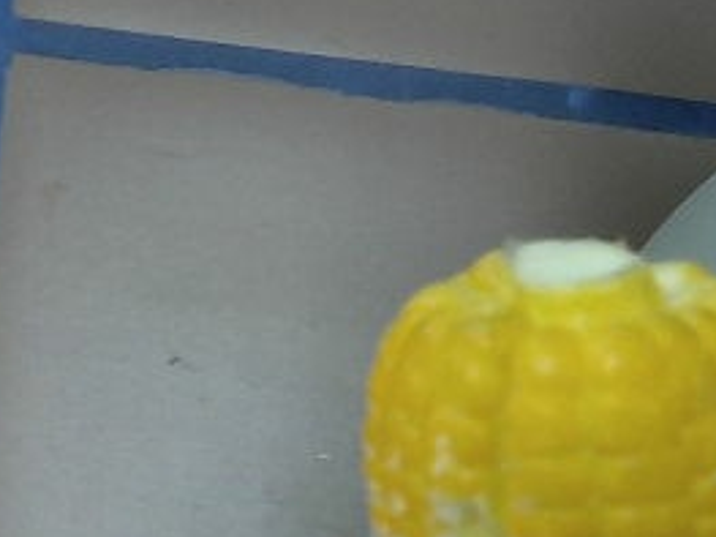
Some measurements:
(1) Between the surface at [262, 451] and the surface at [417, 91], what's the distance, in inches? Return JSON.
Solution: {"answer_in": 4.4}
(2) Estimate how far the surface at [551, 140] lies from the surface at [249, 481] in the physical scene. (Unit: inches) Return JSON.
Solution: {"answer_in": 5.2}
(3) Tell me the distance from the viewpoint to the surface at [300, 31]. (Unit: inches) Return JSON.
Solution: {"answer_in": 13.8}
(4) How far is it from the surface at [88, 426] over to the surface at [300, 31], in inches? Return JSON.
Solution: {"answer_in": 5.1}
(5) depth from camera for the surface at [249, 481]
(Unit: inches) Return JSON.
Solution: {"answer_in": 14.6}
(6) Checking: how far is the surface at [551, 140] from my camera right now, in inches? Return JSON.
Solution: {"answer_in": 13.5}
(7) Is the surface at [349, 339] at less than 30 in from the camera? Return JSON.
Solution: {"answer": true}
